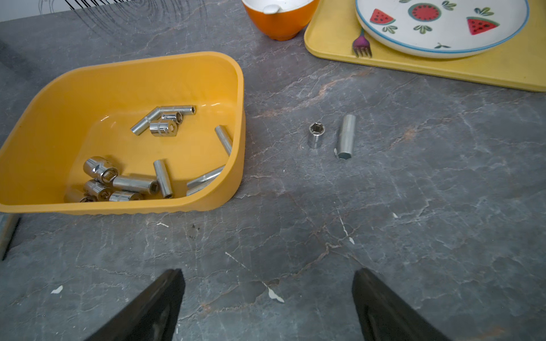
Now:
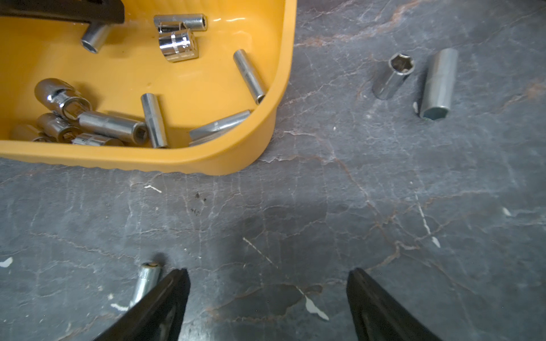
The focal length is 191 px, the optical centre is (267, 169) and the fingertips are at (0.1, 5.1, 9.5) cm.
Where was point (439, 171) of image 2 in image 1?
[352, 193]
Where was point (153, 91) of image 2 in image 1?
[161, 157]
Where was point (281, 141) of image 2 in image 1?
[249, 182]
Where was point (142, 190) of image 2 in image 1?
[155, 226]
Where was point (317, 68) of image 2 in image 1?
[271, 131]
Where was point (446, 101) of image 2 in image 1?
[349, 148]
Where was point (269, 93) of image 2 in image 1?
[231, 153]
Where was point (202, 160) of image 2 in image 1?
[195, 202]
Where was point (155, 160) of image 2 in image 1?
[165, 205]
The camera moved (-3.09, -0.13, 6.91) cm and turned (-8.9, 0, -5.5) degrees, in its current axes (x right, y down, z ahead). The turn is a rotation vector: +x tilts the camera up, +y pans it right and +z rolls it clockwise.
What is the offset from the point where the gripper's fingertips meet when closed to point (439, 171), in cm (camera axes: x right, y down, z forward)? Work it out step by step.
In image 1: (352, 193)
Lens distortion: small
With the camera's turn undone = (352, 193) rotated by (8.9, 0, 5.5) degrees = (350, 171)
Parallax in x = 350 − 439 = -89 px
Pixels from centre = 350 − 267 = 83 px
Depth = (focal length × move right − pixels from centre × move ahead) ÷ parallax = (191 × (-3.09) − 83 × 6.91) ÷ (-89) = (-590.19 − 573.53) ÷ (-89) = -1163.72 ÷ (-89) = 13.1 cm
Right of the camera = (x − centre x) × depth ÷ focal length = (439 − 267) × 13.1 ÷ 191 = 11.8 cm
Down from the camera = (y − centre y) × depth ÷ focal length = (171 − 169) × 13.1 ÷ 191 = 0.1 cm
Offset = (right, down, depth) − fingertips = (11.8, 0.1, 13.1) − (0.1, 5.1, 9.5) = (11.7, -5.0, 3.6) cm
Would closing now pinch that exact spot? no
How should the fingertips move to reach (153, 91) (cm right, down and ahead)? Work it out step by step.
In image 1: (161, 157)
Lens distortion: small, but non-square pixels can throw off triangulation
Depth by eye ≈ 16.4 cm
Right of the camera ≈ -9.7 cm
Down from the camera ≈ -6.3 cm
Offset = (right, down, depth) − fingertips = (-9.7, -6.3, 16.4) − (0.1, 5.1, 9.5) = (-9.8, -11.4, 6.9) cm
Would closing now pinch that exact spot? no
